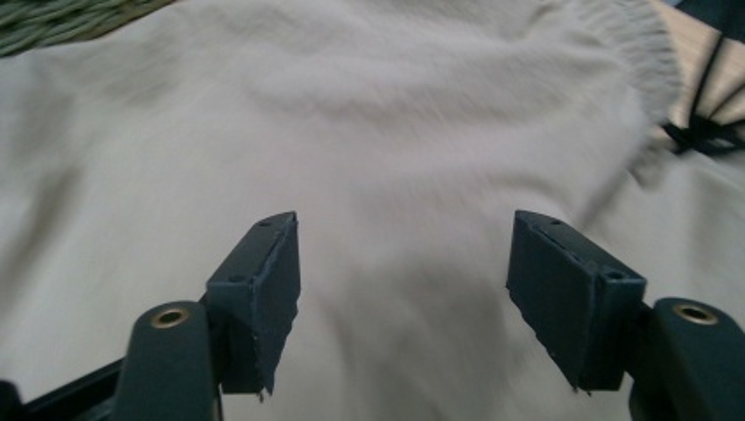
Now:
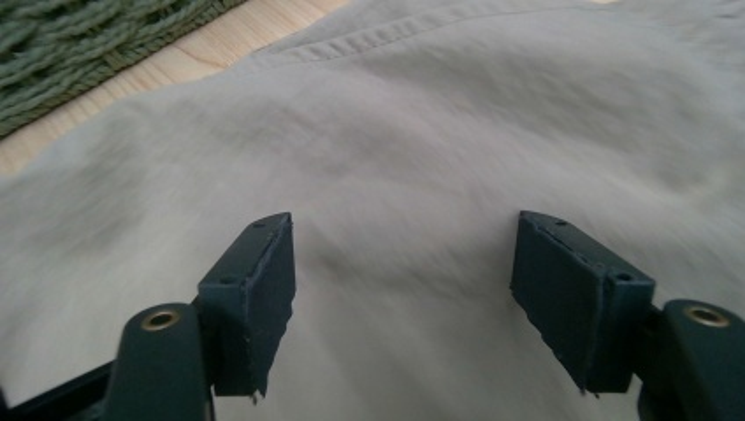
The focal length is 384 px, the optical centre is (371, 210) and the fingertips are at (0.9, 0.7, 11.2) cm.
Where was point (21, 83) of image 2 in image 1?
[61, 19]
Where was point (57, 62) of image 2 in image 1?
[90, 5]
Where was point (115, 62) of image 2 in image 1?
[130, 11]
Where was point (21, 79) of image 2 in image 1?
[60, 16]
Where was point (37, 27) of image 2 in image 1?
out of view
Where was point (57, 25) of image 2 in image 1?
out of view
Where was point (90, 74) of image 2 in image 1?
[110, 19]
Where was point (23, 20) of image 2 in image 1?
out of view
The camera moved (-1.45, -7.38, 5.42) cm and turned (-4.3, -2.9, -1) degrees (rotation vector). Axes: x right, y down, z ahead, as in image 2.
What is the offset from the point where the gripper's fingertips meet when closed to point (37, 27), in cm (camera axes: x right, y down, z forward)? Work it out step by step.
Same point in image 1: out of view, so can't triangulate
Estimated depth ≈ 13.4 cm
Right of the camera ≈ -11.8 cm
Down from the camera ≈ -6.5 cm
From the fingertips = (right, down, depth) − fingertips = (-11.8, -6.5, 13.4) − (0.9, 0.7, 11.2) = (-12.7, -7.2, 2.2) cm
If I closed now, would that point be between the fingertips? no
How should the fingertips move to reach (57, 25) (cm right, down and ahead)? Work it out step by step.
Same point in image 1: out of view, so can't triangulate
Estimated depth ≈ 13.7 cm
Right of the camera ≈ -11.4 cm
Down from the camera ≈ -6.7 cm
From the fingertips = (right, down, depth) − fingertips = (-11.4, -6.7, 13.7) − (0.9, 0.7, 11.2) = (-12.3, -7.4, 2.5) cm
If I closed now, would that point be between the fingertips? no
